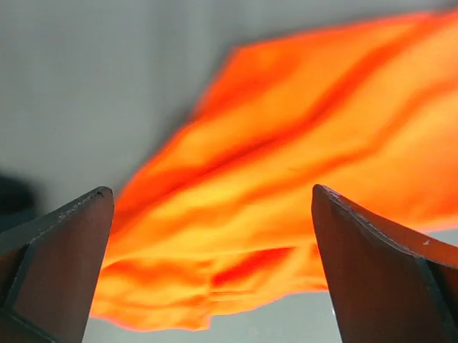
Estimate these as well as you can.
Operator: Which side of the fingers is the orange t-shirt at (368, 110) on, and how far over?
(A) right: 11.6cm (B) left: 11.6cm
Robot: (A)
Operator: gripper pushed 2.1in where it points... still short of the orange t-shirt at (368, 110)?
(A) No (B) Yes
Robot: (B)
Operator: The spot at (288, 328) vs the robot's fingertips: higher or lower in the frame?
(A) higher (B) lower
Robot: (B)
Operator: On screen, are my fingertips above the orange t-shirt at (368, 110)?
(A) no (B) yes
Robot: (A)
